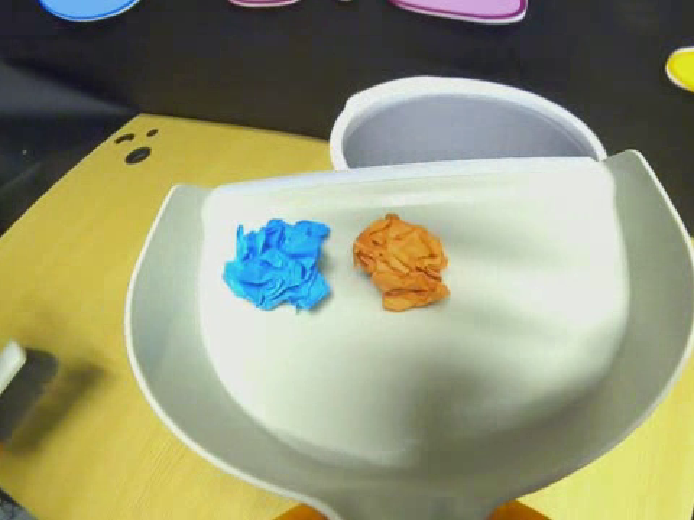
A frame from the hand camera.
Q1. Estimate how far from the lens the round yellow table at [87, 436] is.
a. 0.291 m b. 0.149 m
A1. a.

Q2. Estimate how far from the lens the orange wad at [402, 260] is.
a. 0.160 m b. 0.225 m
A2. a.

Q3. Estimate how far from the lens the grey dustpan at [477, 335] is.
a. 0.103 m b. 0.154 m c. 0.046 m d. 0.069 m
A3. b.

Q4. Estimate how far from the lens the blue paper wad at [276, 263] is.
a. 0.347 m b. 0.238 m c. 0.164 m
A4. c.

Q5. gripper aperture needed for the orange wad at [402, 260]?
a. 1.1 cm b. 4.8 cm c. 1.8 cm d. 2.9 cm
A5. d.

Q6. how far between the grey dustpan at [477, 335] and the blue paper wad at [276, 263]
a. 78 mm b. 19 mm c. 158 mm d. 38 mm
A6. a.

